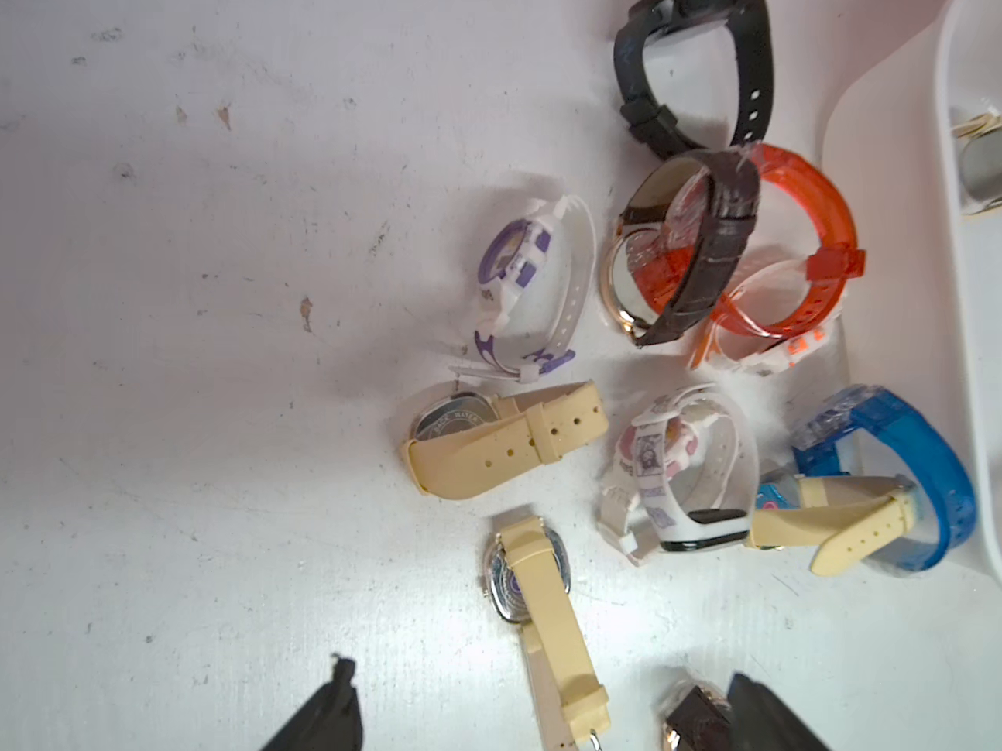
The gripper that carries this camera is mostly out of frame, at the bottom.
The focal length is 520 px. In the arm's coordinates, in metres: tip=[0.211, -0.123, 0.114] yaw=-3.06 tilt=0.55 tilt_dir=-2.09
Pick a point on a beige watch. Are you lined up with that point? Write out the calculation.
Beige watch: at (529, 579)
Where the gripper would land: (445, 554)
Gap right in the image ≈ 0.028 m
Gap up in the image ≈ -0.006 m
Image right, in the arm's axes = (cos(yaw), sin(yaw)) = (cos(-3.06), sin(-3.06)) = (-0.997, -0.082)
Image up, in the arm's axes = (-sin(yaw), cos(yaw)) = (0.082, -0.997)
Move = gap right · image right + gap up · image up = 0.028 · (-0.997, -0.082) + (-0.006) · (0.082, -0.997) = (-0.028, 0.004) m
Goal = tip + move = (0.211, -0.123) + (-0.028, 0.004) = (0.183, -0.119) m
Length of the move = √((-0.028)² + 0.004²) = 0.028 m
Lined up (within 0.02 m)? 0.028 ≥ 0.02, so no
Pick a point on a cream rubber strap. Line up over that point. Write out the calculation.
Cream rubber strap: at (549, 421)
Where the gripper would land: (445, 554)
Gap right in the image ≈ 0.021 m
Gap up in the image ≈ 0.049 m
Image right, in the arm's axes = (cos(yaw), sin(yaw)) = (cos(-3.06), sin(-3.06)) = (-0.997, -0.082)
Image up, in the arm's axes = (-sin(yaw), cos(yaw)) = (0.082, -0.997)
Move = gap right · image right + gap up · image up = 0.021 · (-0.997, -0.082) + 0.049 · (0.082, -0.997) = (-0.017, -0.051) m
Goal = tip + move = (0.211, -0.123) + (-0.017, -0.051) = (0.194, -0.174) m
Length of the move = √((-0.017)² + (-0.051)²) = 0.054 m
Lined up before the move (within 0.02 m)? 0.054 ≥ 0.02, so no
